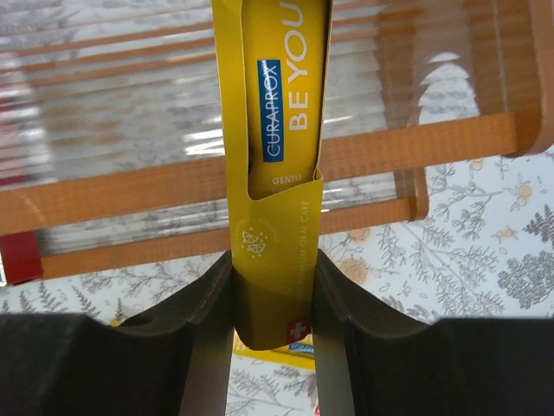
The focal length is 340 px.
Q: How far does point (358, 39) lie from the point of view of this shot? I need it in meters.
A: 0.308 meters, roughly.
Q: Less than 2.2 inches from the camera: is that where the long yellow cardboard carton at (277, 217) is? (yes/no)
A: no
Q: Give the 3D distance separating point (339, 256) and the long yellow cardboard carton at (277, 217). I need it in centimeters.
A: I get 21.6 centimeters.
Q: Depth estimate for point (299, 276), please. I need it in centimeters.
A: I'd say 12.8 centimeters.
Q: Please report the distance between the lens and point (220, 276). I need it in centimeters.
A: About 10.8 centimeters from the camera.
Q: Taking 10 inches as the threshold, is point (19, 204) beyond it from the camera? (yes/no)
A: no
